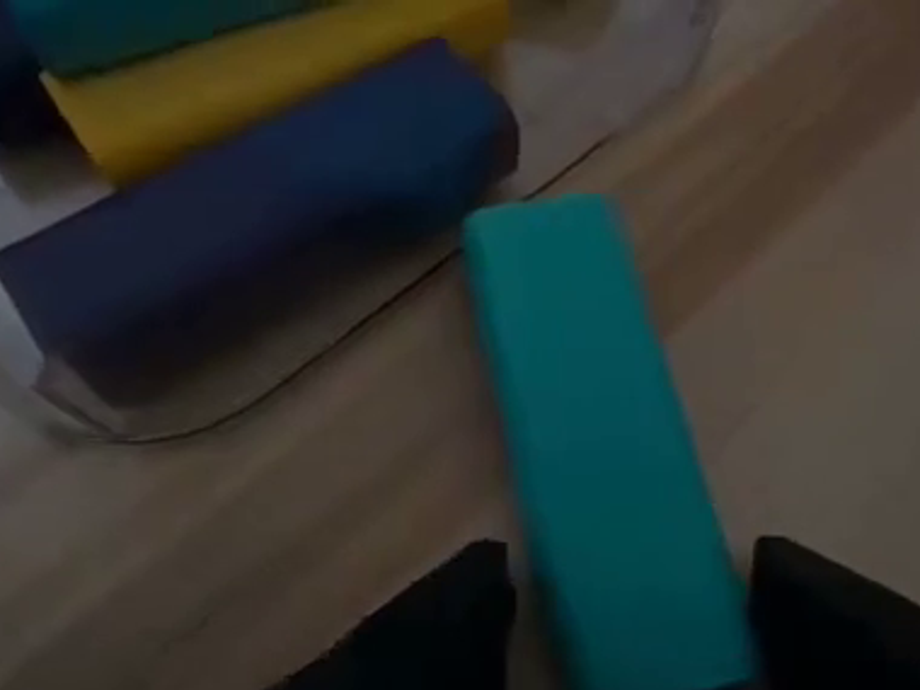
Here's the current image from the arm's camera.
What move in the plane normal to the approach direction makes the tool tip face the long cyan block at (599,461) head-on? Left 0.6 centimeters; up 2.0 centimeters
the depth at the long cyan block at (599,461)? 9.8 centimeters
